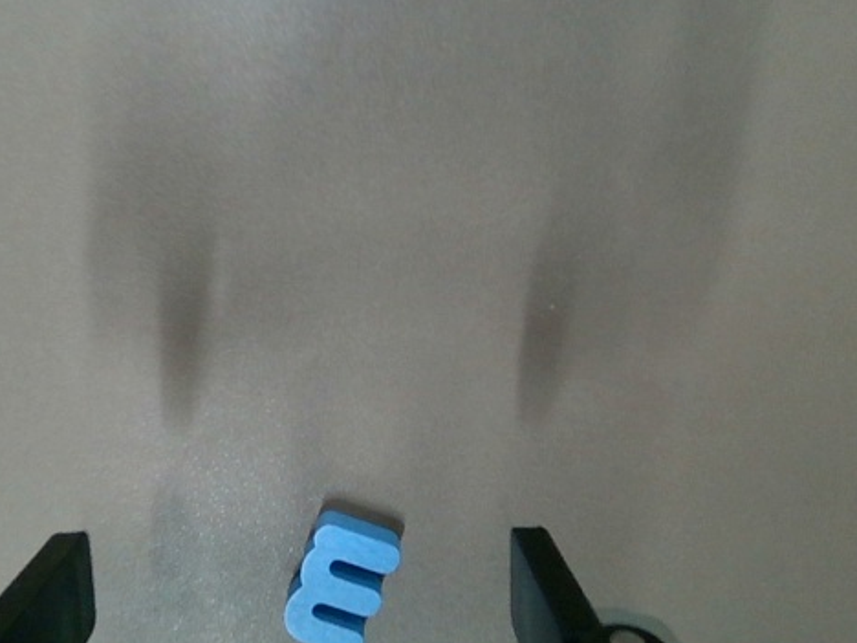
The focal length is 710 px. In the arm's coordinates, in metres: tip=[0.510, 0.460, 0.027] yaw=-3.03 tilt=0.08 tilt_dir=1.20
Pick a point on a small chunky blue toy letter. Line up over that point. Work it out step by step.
Small chunky blue toy letter: pixel (336, 590)
Where the gripper would land: (314, 476)
Offset right in the picture ≈ 0.006 m
Offset up in the picture ≈ -0.028 m
Picture right, in the arm's axes = (cos(yaw), sin(yaw)) = (cos(-3.03), sin(-3.03)) = (-0.994, -0.111)
Picture up, in the arm's axes = (-sin(yaw), cos(yaw)) = (0.111, -0.994)
Move = offset right × picture right + offset up × picture up = 0.006 × (-0.994, -0.111) + (-0.028) × (0.111, -0.994) = (-0.009, 0.027) m
Target = tip + move = (0.510, 0.460) + (-0.009, 0.027) = (0.501, 0.487) m
Distance to move = √((-0.009)² + 0.027²) = 0.028 m
Already lined up (within 0.02 m)? 0.028 ≥ 0.02, so no
